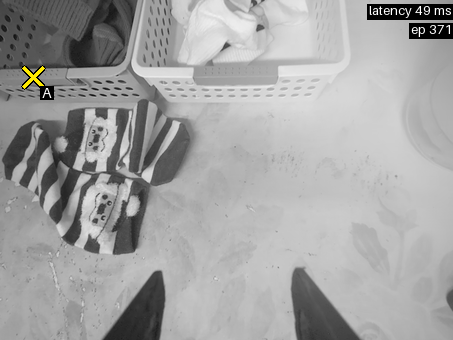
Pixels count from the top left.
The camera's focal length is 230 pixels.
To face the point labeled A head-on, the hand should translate 20 centimeters left and 4 centimeters up.
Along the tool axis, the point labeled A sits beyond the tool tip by 18 centimeters.
